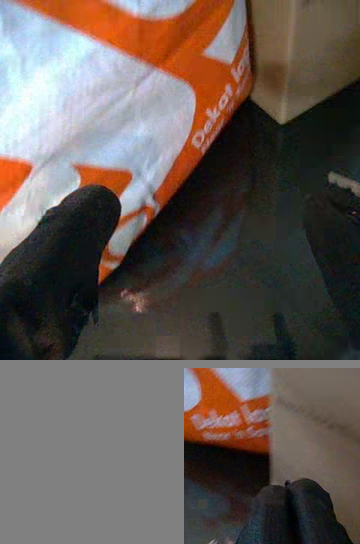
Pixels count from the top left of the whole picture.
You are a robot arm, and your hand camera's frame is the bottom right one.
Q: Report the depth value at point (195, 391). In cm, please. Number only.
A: 22.3
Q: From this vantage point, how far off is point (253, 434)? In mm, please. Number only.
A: 237
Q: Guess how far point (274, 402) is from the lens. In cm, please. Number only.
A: 17.0
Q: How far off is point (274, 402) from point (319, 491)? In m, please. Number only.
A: 0.101
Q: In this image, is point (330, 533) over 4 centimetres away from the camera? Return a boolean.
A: True
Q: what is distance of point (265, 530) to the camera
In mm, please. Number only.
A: 63
